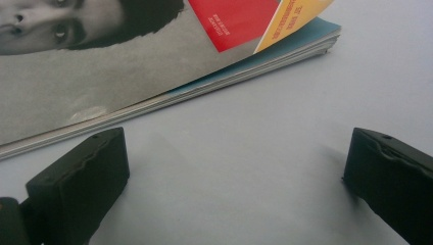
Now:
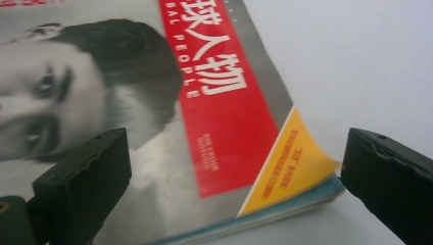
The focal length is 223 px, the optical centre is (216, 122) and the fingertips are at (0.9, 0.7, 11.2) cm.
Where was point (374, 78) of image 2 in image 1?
out of view
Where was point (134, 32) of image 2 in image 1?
out of view
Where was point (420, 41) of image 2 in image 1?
out of view
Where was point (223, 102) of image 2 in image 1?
out of view
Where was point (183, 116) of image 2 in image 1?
[192, 6]
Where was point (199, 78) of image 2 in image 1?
out of view
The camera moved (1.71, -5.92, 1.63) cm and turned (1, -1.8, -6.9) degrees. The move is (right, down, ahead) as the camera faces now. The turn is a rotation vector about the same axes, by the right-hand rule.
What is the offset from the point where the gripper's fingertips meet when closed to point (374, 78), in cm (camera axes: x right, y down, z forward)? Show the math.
Same point in image 1: out of view, so can't triangulate
Estimated depth ≈ 14.6 cm
Right of the camera ≈ 10.5 cm
Down from the camera ≈ -2.9 cm
From the fingertips = (right, down, depth) - fingertips = (10.5, -2.9, 14.6) - (0.9, 0.7, 11.2) = (9.6, -3.6, 3.4) cm
Between the fingers? no
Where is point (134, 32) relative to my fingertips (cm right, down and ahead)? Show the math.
Same point in image 1: out of view, so can't triangulate
Estimated depth ≈ 15.0 cm
Right of the camera = (x - centre x) * depth / focal length = (134 - 216) * 15.0 / 223 = -5.5 cm
Down from the camera = (y - centre y) * depth / focal length = (32 - 122) * 15.0 / 223 = -6.1 cm
From the fingertips = (right, down, depth) - fingertips = (-5.5, -6.1, 15.0) - (0.9, 0.7, 11.2) = (-6.4, -6.8, 3.8) cm
Between the fingers? no
